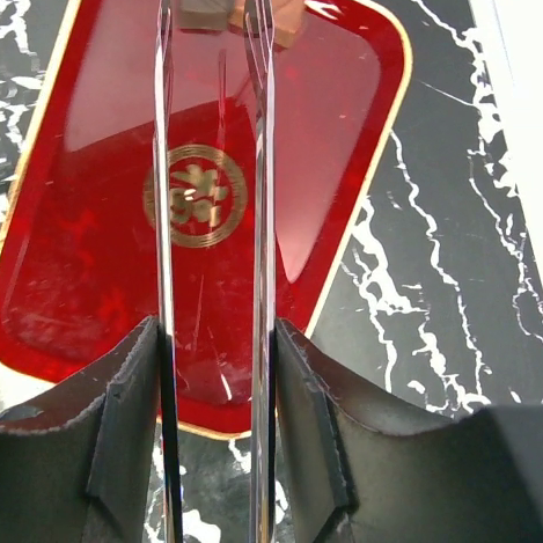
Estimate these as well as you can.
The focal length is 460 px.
By how much should the gripper move forward to bring its tips level with the dark red tray at <78, 277>?
1) 12.8 cm
2) 7.4 cm
2
Please say whether the dark red tray at <78, 277> lies to the right of the robot's hand.
1) No
2) Yes
1
